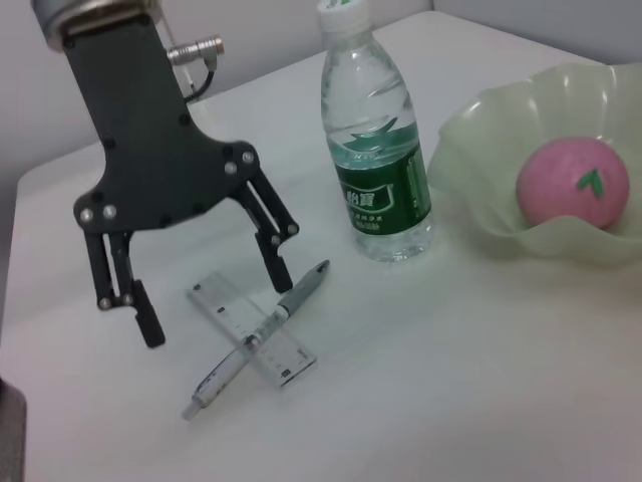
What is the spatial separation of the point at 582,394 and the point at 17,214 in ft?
1.992

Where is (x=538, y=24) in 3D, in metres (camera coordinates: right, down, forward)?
(0.231, -0.240, 0.675)

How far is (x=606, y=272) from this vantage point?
0.377m

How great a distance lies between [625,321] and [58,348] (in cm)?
38.7

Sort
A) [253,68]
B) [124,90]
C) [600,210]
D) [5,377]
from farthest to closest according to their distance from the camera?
[253,68] → [5,377] → [600,210] → [124,90]

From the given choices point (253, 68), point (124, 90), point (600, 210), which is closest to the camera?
point (124, 90)

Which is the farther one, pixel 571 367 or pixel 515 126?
pixel 515 126

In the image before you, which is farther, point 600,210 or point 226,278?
point 226,278

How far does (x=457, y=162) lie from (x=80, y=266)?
1.124ft

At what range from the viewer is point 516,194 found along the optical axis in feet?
1.362

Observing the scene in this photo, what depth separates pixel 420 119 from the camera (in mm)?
605

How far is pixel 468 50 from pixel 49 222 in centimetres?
50.3

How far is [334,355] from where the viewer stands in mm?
380

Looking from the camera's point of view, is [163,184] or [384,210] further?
[384,210]

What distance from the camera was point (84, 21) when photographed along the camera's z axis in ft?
0.920

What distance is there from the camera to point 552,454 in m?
0.292

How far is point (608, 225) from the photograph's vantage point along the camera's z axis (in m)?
0.393

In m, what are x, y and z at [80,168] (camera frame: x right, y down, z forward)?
(-0.297, -0.090, 0.735)

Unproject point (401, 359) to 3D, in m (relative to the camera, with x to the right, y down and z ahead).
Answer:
(0.044, 0.070, 0.362)

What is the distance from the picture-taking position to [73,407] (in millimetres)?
404

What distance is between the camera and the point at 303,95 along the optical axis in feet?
2.425

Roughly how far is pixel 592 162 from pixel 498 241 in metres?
0.082

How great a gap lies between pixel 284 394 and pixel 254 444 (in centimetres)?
3.6
